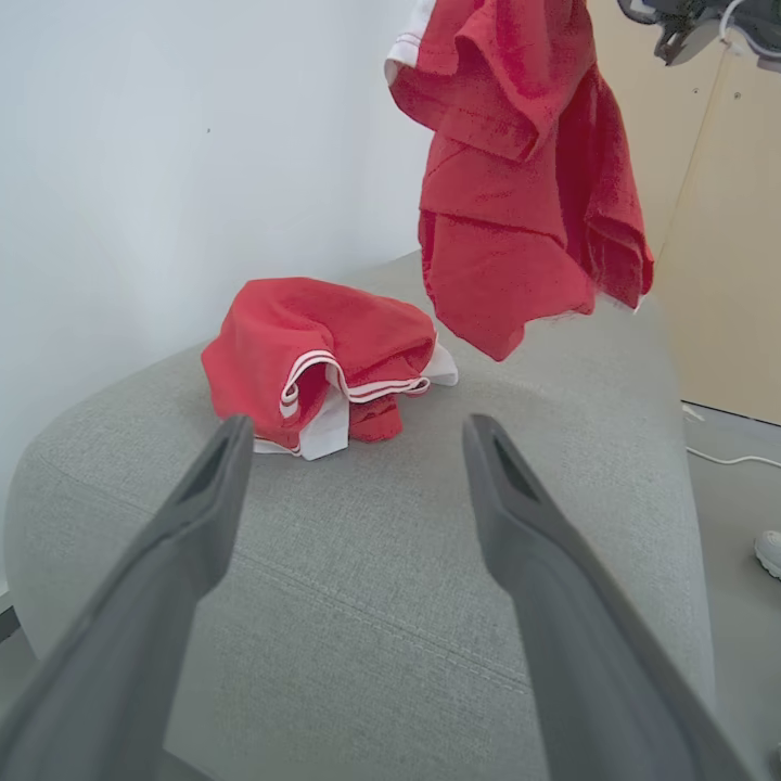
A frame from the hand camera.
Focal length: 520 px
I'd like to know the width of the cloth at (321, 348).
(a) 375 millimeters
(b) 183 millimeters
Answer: b
